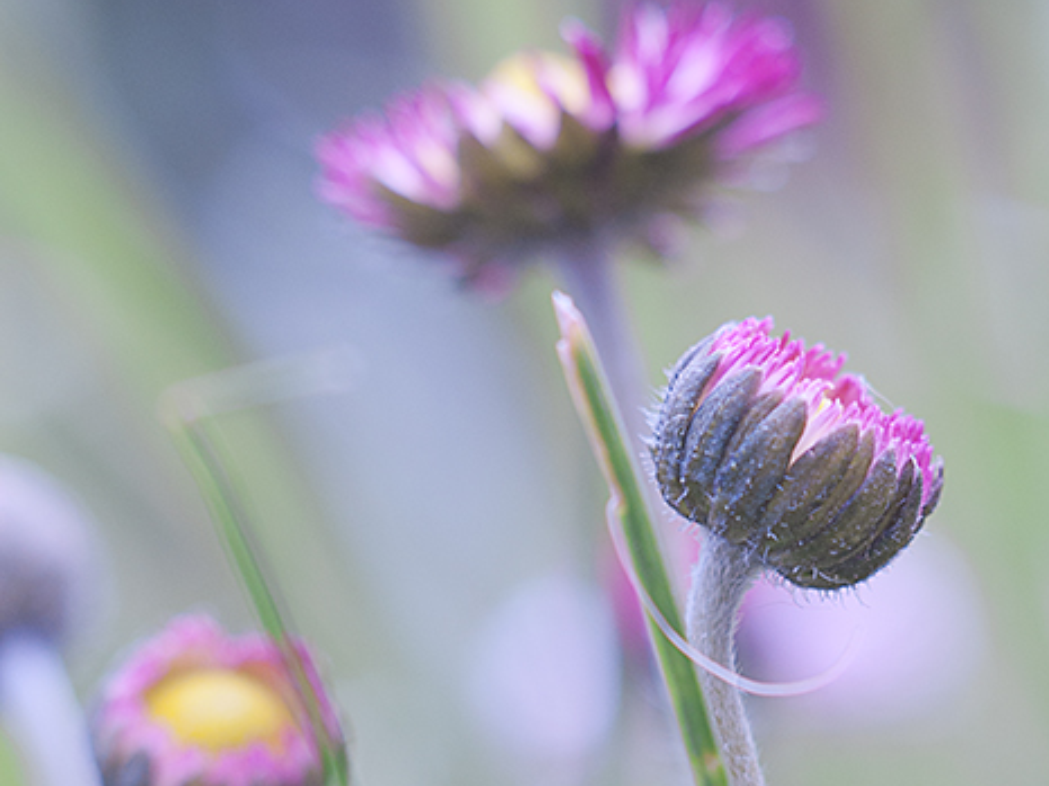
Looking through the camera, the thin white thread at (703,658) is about 9 cm away.
